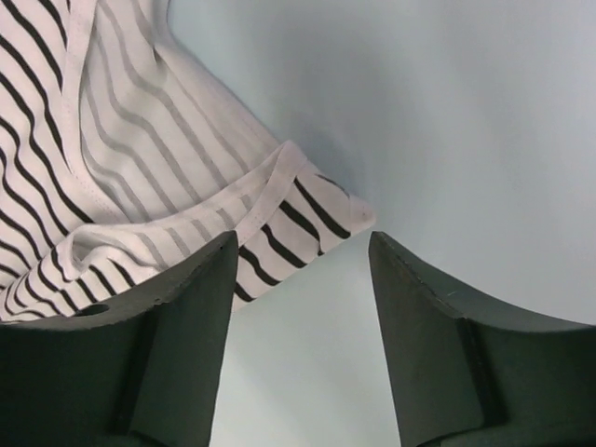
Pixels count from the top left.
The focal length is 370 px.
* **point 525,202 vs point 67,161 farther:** point 67,161
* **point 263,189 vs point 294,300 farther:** point 294,300
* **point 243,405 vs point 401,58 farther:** point 243,405
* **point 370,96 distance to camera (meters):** 0.17
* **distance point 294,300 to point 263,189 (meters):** 0.08
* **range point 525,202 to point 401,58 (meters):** 0.09
